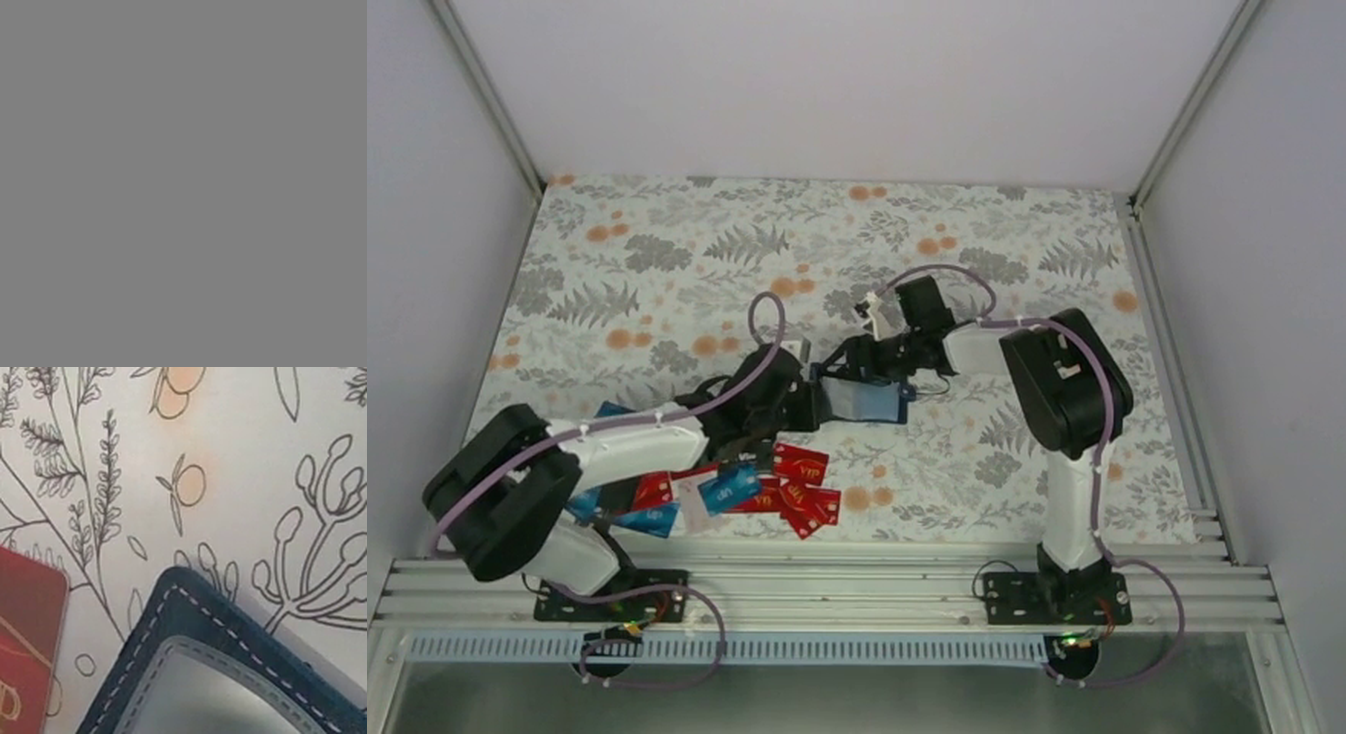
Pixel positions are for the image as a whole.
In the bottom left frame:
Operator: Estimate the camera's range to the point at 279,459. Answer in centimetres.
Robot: 10.8 cm
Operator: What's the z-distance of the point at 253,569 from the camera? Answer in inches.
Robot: 4.3 in
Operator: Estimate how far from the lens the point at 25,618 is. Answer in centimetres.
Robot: 15.2 cm
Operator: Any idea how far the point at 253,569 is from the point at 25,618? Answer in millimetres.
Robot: 63 mm
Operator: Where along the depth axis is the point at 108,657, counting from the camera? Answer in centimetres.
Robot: 13.1 cm
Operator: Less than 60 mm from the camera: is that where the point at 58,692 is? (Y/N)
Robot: N
